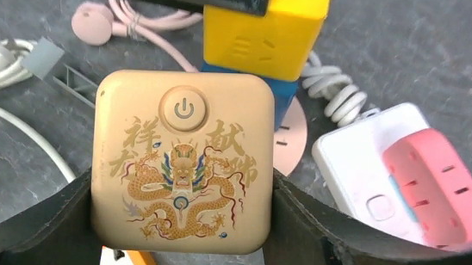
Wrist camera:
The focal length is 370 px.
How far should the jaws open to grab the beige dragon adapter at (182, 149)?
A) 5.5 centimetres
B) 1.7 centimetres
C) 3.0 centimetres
A
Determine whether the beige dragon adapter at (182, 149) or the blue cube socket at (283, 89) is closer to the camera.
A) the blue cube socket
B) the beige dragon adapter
B
